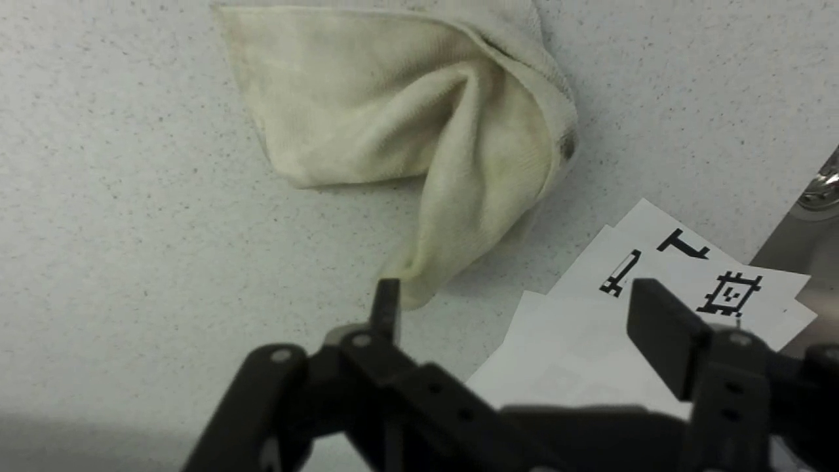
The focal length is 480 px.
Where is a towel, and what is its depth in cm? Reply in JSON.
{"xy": [394, 92], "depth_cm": 27.2}
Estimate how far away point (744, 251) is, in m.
0.350
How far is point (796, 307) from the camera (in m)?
0.383
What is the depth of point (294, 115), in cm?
27.8
